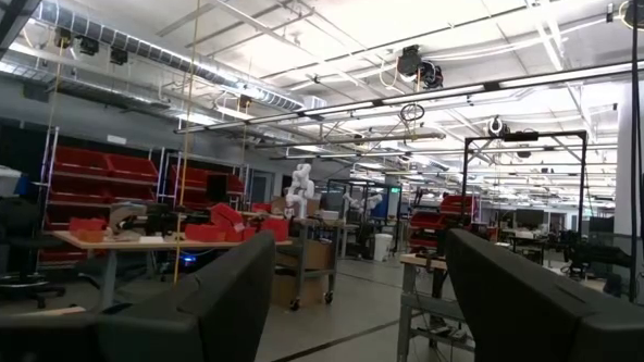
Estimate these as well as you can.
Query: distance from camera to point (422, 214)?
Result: 480.4 cm
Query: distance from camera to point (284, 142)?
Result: 493.4 cm
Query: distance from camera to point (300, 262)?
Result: 327.9 cm
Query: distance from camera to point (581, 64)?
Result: 340.8 cm
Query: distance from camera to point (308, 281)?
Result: 343.4 cm
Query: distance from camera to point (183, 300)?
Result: 6.2 cm
